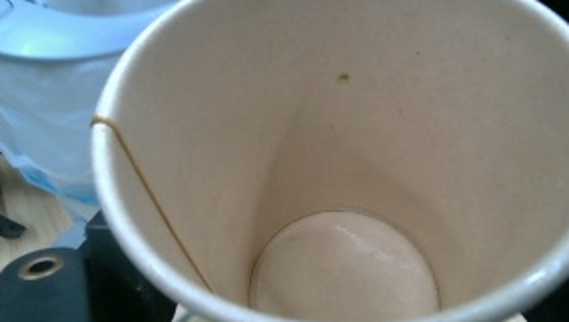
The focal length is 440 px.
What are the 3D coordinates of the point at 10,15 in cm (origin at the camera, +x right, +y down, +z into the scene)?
(-14.1, -7.5, 22.3)

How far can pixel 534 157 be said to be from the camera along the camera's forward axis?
0.076 metres

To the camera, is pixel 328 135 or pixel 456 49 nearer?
pixel 456 49

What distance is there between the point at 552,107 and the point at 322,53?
0.050 meters

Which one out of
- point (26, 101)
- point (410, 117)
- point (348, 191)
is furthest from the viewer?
point (26, 101)

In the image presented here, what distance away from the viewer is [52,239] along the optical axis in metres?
0.423

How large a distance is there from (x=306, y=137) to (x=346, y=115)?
0.015 m

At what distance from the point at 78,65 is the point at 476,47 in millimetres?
192

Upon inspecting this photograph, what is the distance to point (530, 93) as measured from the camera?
0.249 ft

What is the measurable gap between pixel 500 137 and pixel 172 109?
0.065 m

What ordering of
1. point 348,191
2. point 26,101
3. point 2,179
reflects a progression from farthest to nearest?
point 2,179, point 26,101, point 348,191

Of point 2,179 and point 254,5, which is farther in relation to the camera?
point 2,179

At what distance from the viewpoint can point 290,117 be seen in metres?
0.118

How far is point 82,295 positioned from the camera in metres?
0.061

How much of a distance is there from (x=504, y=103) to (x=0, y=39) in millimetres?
233

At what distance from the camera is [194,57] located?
0.279 feet

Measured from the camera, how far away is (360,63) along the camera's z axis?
102 millimetres

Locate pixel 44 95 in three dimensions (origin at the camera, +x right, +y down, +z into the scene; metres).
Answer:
(-0.125, -0.035, 0.228)

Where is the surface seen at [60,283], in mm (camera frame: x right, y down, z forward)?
(-32, 17, 63)

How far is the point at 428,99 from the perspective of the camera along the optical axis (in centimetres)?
9.9

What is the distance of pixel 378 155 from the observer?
0.129 m

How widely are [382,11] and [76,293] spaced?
7.6 centimetres

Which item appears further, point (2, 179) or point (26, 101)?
point (2, 179)
